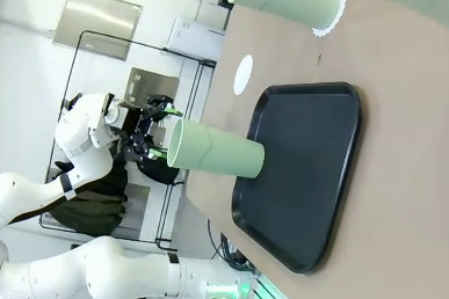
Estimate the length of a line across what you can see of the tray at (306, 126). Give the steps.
True size ≈ 26.7 cm
Edge pixels: (272, 255), (316, 83)
Apparent size = √((316 − 272)² + (255 − 83)²) = 178 px
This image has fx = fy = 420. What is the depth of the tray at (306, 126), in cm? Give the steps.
Depth = focal length × true size ÷ apparent size = 420 × 26.7 ÷ 178 = 63.0 cm
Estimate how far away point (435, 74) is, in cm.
40.8
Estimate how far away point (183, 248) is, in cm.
421.2
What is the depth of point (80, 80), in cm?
387.8
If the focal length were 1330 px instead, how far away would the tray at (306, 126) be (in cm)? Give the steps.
Depth = focal length × true size ÷ apparent size = 1330 × 26.7 ÷ 178 = 199.5 cm
